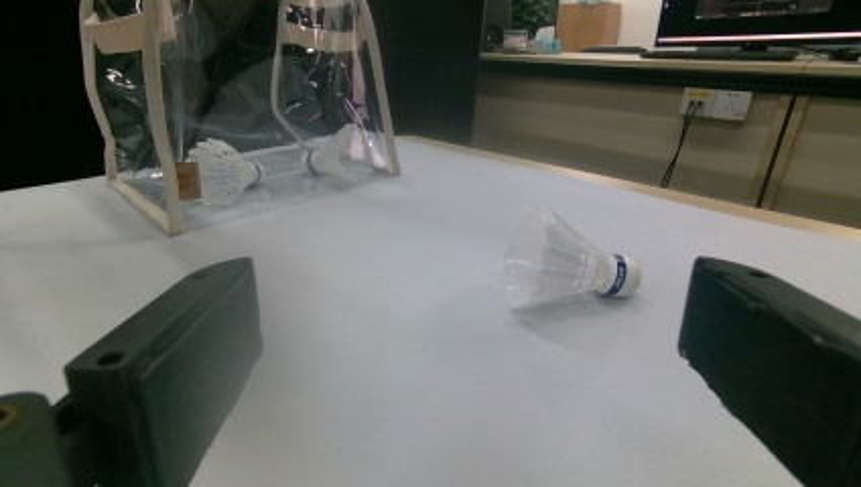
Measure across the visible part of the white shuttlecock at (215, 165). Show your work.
True size ≈ 5.6 cm
Edges: (196, 143), (238, 193)
Apparent size = √((238 - 196)² + (193 - 143)²) = 65 px
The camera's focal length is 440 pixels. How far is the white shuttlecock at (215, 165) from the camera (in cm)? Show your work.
Distance = focal length · true size / apparent size = 440 · 5.6 / 65 = 37.9 cm
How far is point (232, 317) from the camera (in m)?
0.07
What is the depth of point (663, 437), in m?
0.18
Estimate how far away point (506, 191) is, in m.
0.46
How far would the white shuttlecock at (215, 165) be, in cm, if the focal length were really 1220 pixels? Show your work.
Distance = focal length · true size / apparent size = 1220 · 5.6 / 65 = 105.1 cm
